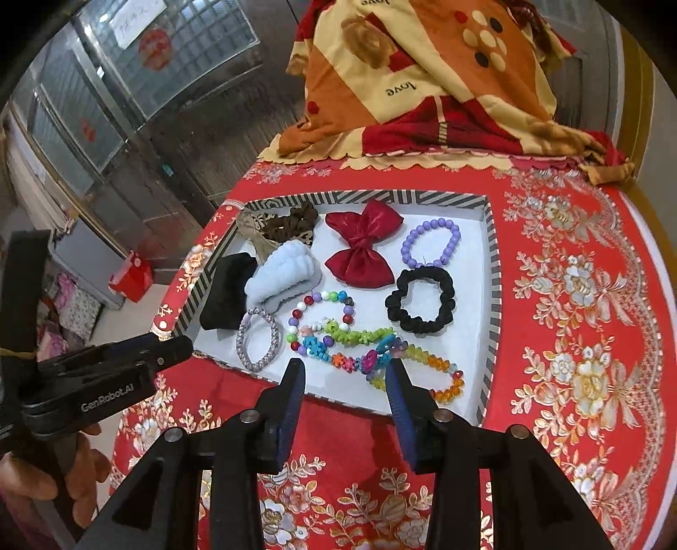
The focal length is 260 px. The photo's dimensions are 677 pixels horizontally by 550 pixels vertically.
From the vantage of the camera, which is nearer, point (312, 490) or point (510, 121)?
point (312, 490)

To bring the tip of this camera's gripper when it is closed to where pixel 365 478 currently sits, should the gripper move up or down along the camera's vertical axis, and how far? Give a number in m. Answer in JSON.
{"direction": "down", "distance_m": 0.105}

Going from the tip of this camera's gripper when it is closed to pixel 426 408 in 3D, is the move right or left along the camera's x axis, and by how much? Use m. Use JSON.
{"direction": "right", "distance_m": 0.029}

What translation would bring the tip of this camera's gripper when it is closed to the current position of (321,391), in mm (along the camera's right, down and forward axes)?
(-19, 44, 89)

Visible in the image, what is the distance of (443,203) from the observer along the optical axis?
26.1 centimetres

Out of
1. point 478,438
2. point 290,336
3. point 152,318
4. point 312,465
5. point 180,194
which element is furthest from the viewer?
point 152,318

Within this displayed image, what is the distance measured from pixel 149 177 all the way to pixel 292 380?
1305 millimetres

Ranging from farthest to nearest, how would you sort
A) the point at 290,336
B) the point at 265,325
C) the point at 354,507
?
the point at 265,325 > the point at 290,336 > the point at 354,507

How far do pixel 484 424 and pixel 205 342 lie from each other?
0.309 m

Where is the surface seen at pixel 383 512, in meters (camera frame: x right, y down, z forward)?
(0.033, 0.166, 0.152)

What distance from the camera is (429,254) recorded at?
0.257 metres

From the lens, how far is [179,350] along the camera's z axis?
6.32 inches

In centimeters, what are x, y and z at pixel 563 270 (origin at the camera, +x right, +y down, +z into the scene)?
(23.7, -3.2, 20.2)

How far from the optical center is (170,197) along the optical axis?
3.233 feet

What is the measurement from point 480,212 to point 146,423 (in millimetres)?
502

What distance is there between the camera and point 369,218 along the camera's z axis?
28.0 cm

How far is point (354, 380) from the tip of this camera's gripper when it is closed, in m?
0.092

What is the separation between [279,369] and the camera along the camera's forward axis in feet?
0.792

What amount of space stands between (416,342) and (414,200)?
0.527ft

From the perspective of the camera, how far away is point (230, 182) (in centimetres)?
95.2

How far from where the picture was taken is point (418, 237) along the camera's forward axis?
272 millimetres

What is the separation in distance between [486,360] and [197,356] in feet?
1.018

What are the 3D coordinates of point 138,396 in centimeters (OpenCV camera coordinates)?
(-10.5, 5.0, 9.7)

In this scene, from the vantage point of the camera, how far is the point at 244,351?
0.261 m

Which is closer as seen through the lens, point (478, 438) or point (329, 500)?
point (478, 438)

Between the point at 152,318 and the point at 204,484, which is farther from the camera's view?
the point at 152,318

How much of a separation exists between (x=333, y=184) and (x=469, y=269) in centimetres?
25.2
